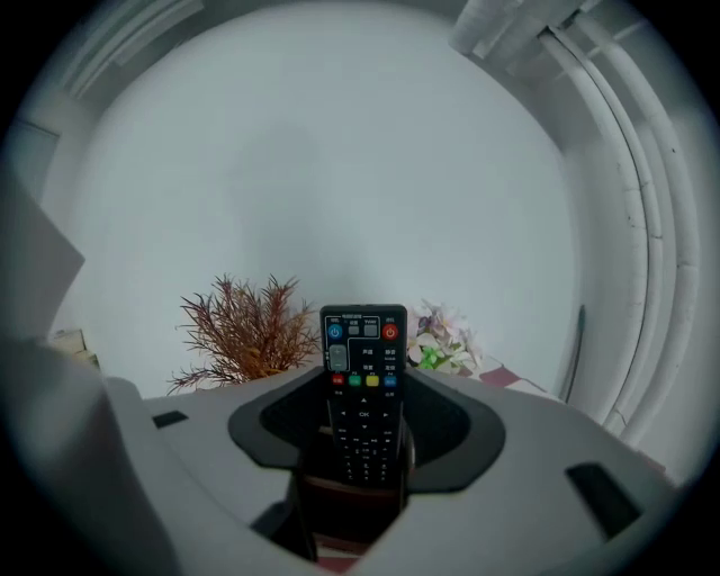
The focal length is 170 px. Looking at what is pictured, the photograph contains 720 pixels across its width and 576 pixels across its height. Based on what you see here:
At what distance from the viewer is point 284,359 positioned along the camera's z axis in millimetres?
243

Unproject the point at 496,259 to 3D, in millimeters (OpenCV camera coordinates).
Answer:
(340, -72, 370)

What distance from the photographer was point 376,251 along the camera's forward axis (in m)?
0.34

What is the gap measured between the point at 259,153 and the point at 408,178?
344 mm

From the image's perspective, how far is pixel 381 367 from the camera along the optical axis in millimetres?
89

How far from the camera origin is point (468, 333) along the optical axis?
0.806ft

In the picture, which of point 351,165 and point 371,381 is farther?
point 351,165

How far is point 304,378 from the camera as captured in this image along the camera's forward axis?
0.246 ft

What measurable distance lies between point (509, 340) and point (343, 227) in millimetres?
538

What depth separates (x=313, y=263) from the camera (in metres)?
0.33

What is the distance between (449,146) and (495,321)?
0.47 meters

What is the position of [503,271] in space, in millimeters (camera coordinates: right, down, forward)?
(367, -41, 375)

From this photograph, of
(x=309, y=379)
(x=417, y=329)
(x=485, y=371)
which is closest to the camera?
(x=309, y=379)

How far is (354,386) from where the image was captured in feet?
0.29

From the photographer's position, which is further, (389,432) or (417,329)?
(417,329)

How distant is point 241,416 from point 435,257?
0.38 meters

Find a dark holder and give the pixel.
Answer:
(339, 506)

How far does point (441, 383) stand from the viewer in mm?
67
